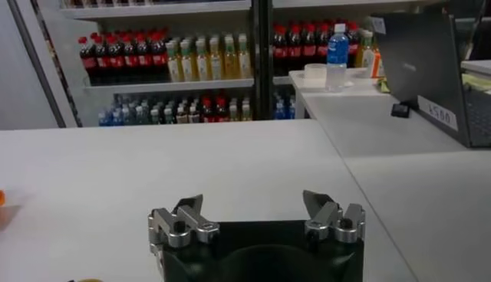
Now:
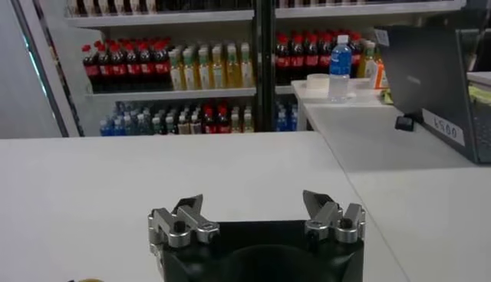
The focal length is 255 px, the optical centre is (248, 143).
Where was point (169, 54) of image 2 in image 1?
[167, 45]
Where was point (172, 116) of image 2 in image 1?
[170, 107]
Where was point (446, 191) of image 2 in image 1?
[439, 173]
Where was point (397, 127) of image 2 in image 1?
[392, 114]
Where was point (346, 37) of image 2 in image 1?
[343, 25]
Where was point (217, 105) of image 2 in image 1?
[215, 96]
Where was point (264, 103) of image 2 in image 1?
[262, 94]
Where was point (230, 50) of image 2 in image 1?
[228, 41]
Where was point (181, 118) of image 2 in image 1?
[179, 110]
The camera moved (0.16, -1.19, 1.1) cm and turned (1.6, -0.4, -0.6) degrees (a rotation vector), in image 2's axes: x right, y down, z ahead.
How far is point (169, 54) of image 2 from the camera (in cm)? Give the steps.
Match in image 1: (167, 45)
Lens distortion: small
Corrected for the turn = (167, 45) rotated by (-1.6, 0.4, 0.6) degrees = (171, 52)
Parallax in x = 171 - 169 = 2 px, too small to triangulate
Depth ≈ 124.6 cm
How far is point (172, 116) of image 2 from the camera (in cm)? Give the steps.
Match in image 1: (170, 107)
Lens distortion: small
Corrected for the turn = (170, 107) rotated by (-1.6, 0.4, 0.6) degrees = (173, 114)
Parallax in y = 114 - 116 = -2 px, too small to triangulate
Depth ≈ 141.4 cm
